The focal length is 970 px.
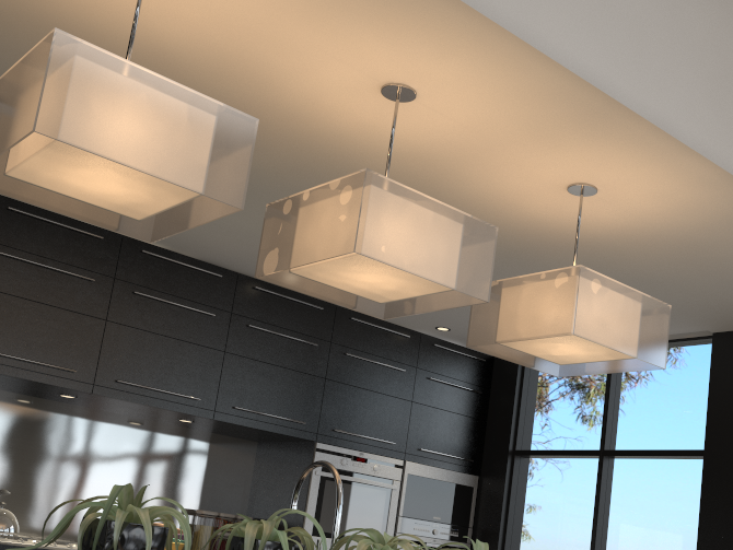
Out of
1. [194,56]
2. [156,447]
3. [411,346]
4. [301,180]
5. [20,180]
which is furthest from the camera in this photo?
[411,346]

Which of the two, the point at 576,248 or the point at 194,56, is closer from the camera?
the point at 194,56

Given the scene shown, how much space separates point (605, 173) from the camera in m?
3.67

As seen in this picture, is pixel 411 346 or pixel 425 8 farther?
pixel 411 346

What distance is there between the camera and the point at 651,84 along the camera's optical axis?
3.26m

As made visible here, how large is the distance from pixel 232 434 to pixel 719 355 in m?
3.05

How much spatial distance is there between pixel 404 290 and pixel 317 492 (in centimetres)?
302

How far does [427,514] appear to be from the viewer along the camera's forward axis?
638 centimetres

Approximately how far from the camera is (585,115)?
3.26 meters

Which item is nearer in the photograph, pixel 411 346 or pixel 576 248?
pixel 576 248

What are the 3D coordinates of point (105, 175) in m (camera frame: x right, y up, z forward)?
(-0.66, 0.25, 2.56)

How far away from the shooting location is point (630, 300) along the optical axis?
3.51 metres

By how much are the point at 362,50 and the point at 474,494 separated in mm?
4273

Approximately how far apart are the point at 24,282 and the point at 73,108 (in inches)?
115

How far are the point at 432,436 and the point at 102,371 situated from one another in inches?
92.1

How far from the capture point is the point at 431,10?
111 inches

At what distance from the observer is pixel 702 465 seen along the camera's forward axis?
533 centimetres

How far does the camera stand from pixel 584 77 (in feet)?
10.00

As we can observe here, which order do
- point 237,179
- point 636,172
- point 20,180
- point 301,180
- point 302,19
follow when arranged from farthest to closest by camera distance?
1. point 301,180
2. point 636,172
3. point 302,19
4. point 20,180
5. point 237,179

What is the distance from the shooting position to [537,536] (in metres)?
6.27

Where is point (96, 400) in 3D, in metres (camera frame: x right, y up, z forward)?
(-1.49, -0.70, 5.42)

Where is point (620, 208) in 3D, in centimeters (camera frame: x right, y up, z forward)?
(105, 28, 398)

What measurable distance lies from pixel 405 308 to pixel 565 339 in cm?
61
